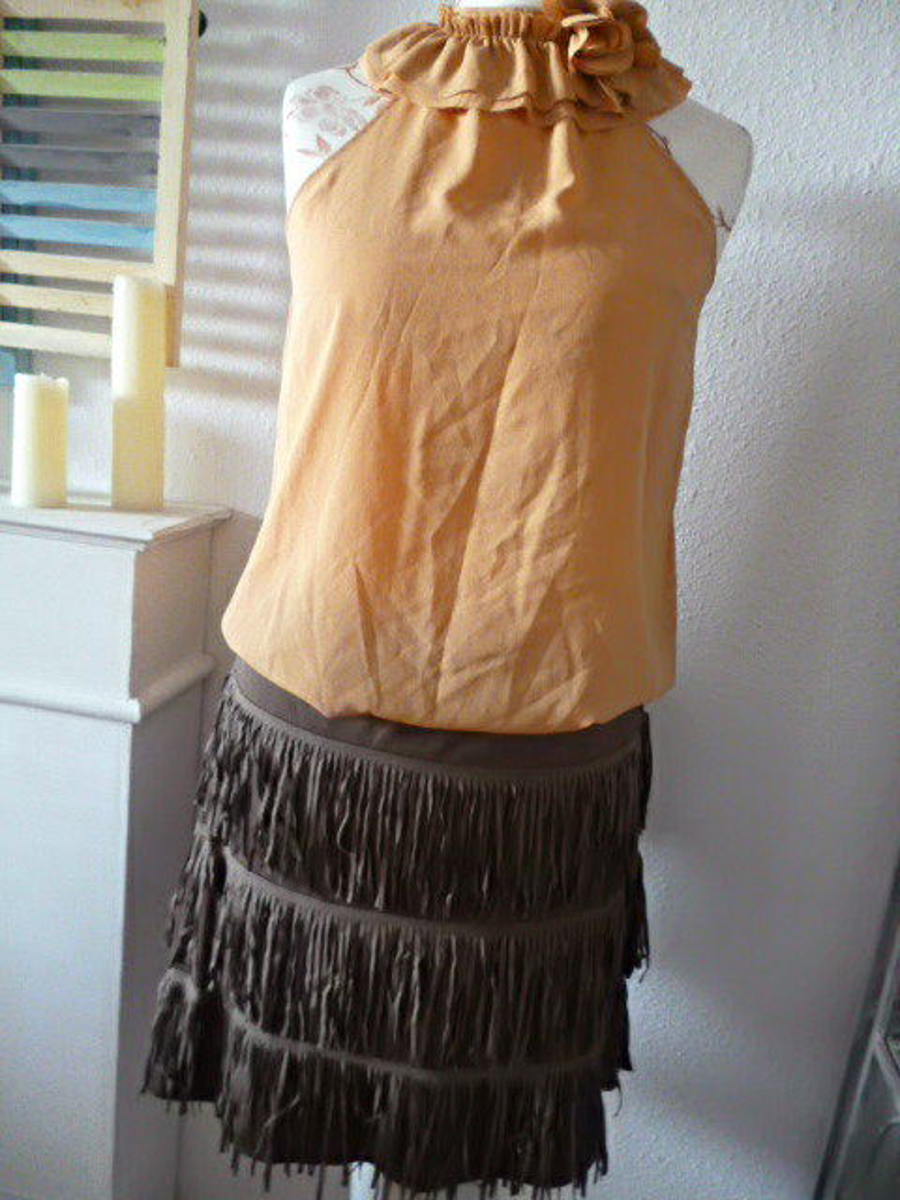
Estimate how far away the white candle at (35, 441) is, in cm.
116.2
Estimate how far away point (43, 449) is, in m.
1.131
